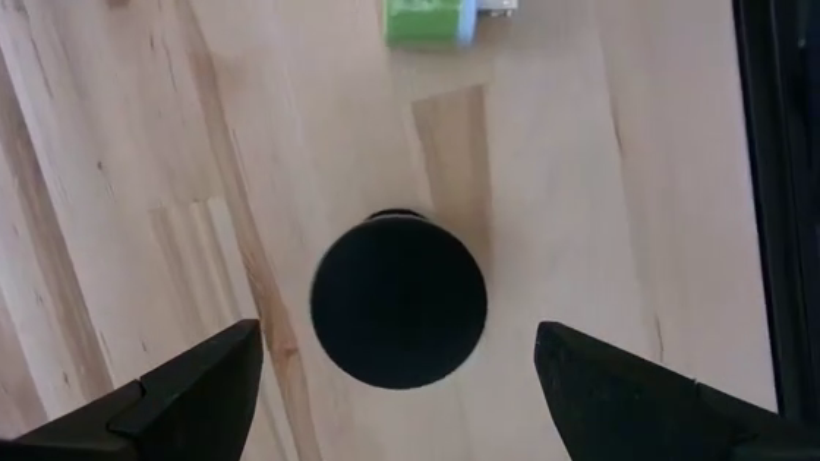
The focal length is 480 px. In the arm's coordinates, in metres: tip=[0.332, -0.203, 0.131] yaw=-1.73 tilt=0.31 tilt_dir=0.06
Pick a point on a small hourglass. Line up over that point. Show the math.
Small hourglass: pixel (399, 305)
Where the gripper would land: (397, 337)
Offset right in the image ~ 0.001 m
Offset up in the image ~ 0.008 m
Image right, in the arm's axes = (cos(yaw), sin(yaw)) = (cos(-1.73), sin(-1.73)) = (-0.159, -0.987)
Image up, in the arm's axes = (-sin(yaw), cos(yaw)) = (0.987, -0.159)
Move = offset right * image right + offset up * image up = 0.001 * (-0.159, -0.987) + 0.008 * (0.987, -0.159) = (0.008, -0.002) m
New position = tip + move = (0.332, -0.203) + (0.008, -0.002) = (0.340, -0.205) m
Length of the move = sqrt(0.008**2 + (-0.002)**2) = 0.008 m
Lined up before the move (within 0.02 m)? 0.008 < 0.02, so yes
